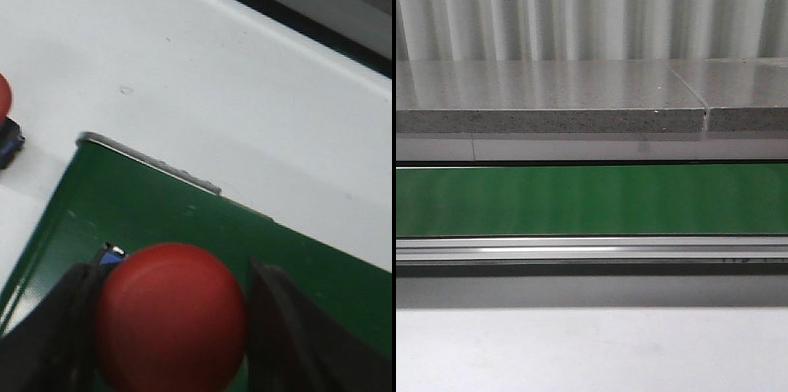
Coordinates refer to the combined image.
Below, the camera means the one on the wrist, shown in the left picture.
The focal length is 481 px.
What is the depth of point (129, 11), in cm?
35.9
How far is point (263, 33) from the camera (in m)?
0.381
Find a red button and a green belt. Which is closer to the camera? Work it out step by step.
Red button: pixel (169, 331), depth: about 11.0 cm
Green belt: pixel (346, 308), depth: about 25.1 cm
Compare the depths: 11.0 < 25.1
Closer: red button
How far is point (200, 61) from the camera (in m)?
0.360
